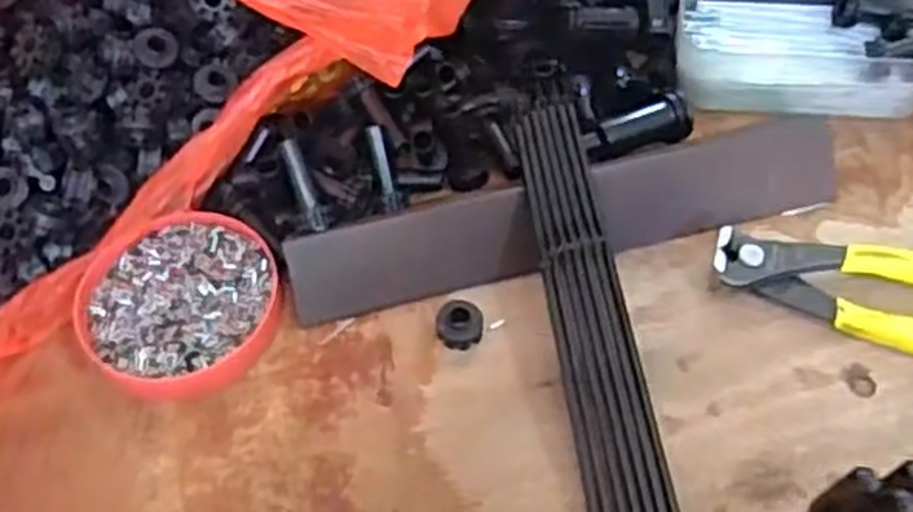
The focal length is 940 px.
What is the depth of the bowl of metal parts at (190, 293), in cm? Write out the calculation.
Endpoints: (72, 303), (281, 303)
Actual size ≈ 8.6 cm
Apparent size = 281 - 72 = 209 px
Depth = focal length × actual size / apparent size = 940 × 8.6 / 209 = 38.7 cm
